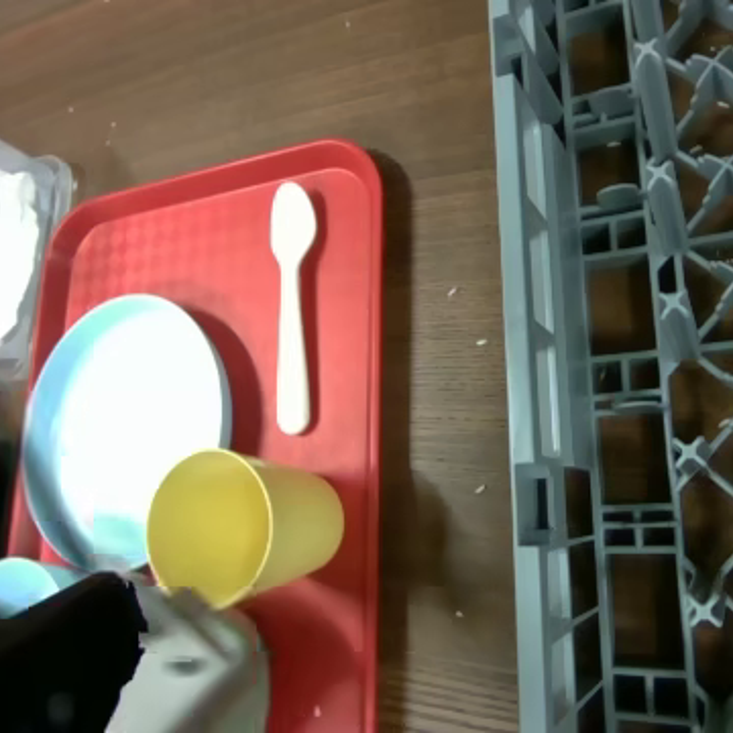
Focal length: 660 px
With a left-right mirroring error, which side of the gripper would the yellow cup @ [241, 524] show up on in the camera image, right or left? Right.
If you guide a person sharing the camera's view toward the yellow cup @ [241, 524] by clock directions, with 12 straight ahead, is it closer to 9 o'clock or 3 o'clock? 9 o'clock.
